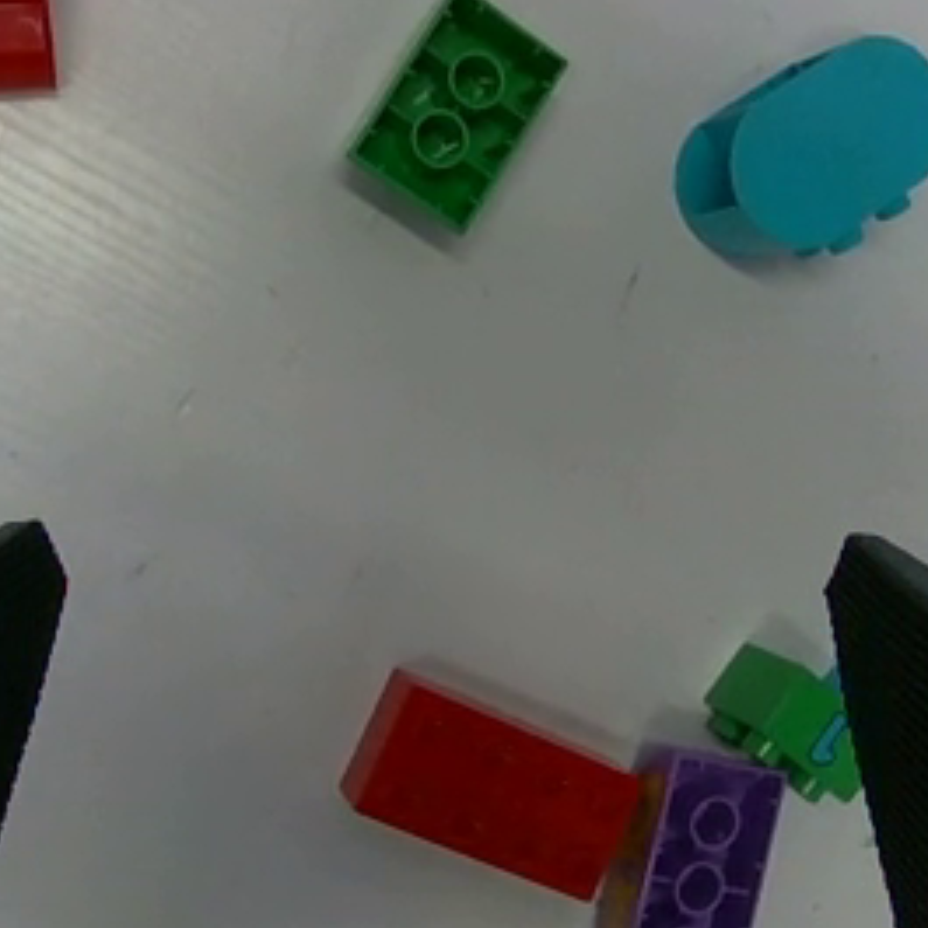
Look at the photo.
Of left or right, which half of the picture contains the rounded teal brick at x=814, y=148? -> right
Is it untrue that the rounded teal brick at x=814, y=148 is not right of the red brick at x=499, y=775? -> yes
A horizontal line sweeps down the photo from the top edge. Which of the rounded teal brick at x=814, y=148 or the red brick at x=499, y=775 does it touch first? -> the rounded teal brick
Sweeping your eyes right to left across the picture, which one do you see second, the red brick at x=499, y=775 or the purple brick at x=705, y=880? -> the red brick
